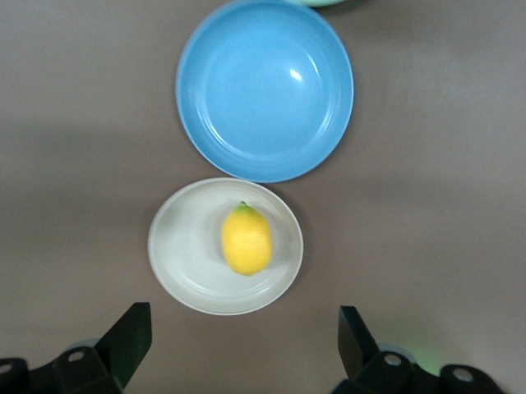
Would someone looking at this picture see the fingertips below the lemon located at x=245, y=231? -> Yes
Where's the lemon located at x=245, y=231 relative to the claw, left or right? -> Left
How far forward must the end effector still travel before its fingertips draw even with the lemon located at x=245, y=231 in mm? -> 204 mm
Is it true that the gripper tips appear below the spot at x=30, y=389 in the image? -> No
